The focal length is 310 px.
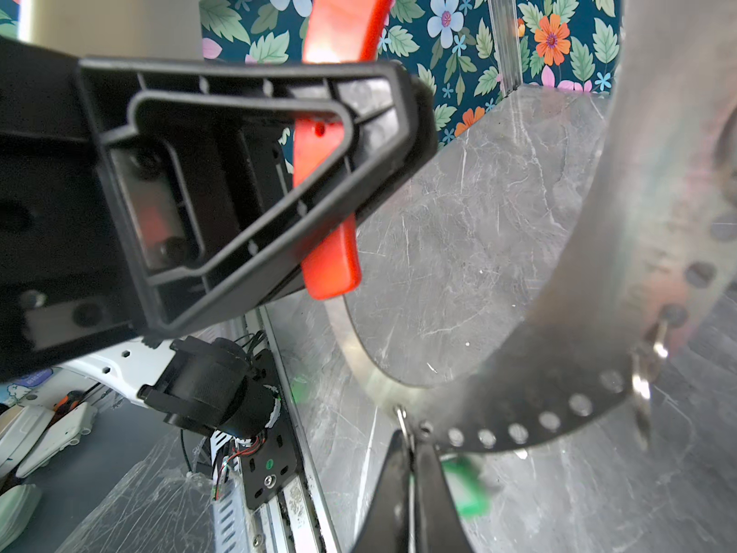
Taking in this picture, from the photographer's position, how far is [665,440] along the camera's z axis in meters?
0.23

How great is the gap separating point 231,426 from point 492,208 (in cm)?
45.2

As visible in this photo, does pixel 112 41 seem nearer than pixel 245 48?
Yes

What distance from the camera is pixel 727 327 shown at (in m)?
0.25

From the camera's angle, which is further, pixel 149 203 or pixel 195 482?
pixel 195 482

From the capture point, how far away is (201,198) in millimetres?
87

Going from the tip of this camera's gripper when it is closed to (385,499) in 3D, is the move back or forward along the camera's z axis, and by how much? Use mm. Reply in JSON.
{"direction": "back", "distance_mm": 26}

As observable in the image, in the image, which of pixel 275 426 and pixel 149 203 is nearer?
pixel 149 203

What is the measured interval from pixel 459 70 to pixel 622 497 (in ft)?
2.41

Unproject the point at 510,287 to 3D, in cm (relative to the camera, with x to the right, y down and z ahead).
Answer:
(18.5, 1.3, 38.1)

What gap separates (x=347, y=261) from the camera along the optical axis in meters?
0.08

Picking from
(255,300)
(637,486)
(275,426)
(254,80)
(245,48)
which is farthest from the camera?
(245,48)

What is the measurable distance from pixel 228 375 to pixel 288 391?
0.384 feet

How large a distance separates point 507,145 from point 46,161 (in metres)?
0.61

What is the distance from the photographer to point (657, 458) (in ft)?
0.75

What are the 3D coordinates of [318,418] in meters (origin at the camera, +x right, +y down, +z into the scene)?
(-0.058, 0.168, 0.411)

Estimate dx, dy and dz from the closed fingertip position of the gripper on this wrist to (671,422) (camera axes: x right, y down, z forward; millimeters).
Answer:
(245, 70, 140)

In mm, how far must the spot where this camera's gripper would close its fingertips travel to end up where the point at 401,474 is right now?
21

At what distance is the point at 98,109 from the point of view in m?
0.08

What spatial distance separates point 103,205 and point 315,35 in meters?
0.07

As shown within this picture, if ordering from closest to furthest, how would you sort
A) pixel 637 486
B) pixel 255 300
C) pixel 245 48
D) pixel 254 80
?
pixel 254 80
pixel 255 300
pixel 637 486
pixel 245 48

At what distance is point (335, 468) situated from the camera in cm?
36.2

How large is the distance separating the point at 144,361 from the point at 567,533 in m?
0.41

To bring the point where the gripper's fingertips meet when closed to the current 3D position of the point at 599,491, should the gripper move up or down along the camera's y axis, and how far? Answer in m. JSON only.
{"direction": "down", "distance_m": 0.118}

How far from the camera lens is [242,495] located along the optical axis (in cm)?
39.6

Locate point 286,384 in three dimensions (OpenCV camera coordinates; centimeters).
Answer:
(-11.2, 14.4, 47.0)

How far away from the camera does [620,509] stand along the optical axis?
0.23m
